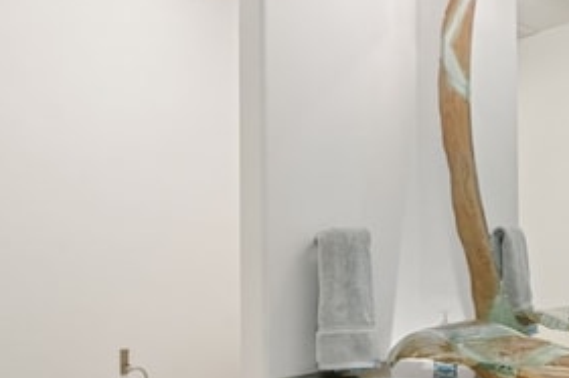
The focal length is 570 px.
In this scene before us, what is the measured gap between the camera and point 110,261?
2.37 metres

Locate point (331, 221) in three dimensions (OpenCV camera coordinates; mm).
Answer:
(135, 96, 1622)

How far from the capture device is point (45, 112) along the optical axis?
2.27 meters

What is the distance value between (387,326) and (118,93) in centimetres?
147

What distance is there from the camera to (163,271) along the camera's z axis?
2497 mm

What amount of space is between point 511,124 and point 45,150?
5.55ft

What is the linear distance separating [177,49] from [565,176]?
1750 millimetres

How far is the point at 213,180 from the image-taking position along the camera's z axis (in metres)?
2.67

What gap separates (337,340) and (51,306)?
1.28m

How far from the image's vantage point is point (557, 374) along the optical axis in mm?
1154

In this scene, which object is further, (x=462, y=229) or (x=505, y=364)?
(x=462, y=229)

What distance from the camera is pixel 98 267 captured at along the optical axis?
2.34 meters

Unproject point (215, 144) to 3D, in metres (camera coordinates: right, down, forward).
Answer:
(-0.31, -0.20, 2.69)

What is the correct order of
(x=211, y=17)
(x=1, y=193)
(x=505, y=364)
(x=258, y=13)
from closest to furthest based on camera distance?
(x=505, y=364) < (x=258, y=13) < (x=1, y=193) < (x=211, y=17)

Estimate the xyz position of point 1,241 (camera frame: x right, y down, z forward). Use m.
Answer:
(-1.04, 0.20, 2.14)

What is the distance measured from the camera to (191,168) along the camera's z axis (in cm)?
261

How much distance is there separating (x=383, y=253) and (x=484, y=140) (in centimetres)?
44

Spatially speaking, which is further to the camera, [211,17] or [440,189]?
[211,17]

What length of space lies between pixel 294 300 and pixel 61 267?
1.15 metres

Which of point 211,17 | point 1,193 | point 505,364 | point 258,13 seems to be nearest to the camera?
point 505,364

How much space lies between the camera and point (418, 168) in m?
1.83

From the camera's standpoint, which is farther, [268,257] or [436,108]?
[436,108]

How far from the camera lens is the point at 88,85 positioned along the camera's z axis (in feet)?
7.76
